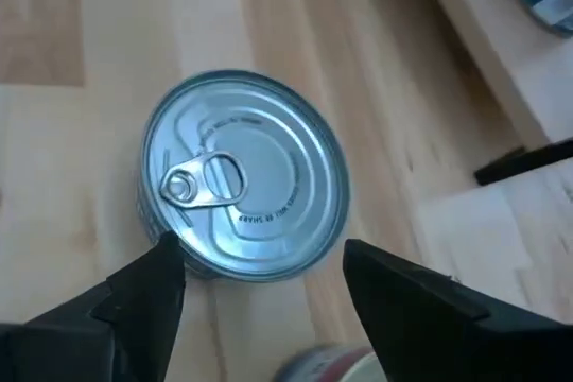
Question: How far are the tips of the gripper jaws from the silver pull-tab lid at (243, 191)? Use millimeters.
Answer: 24 mm

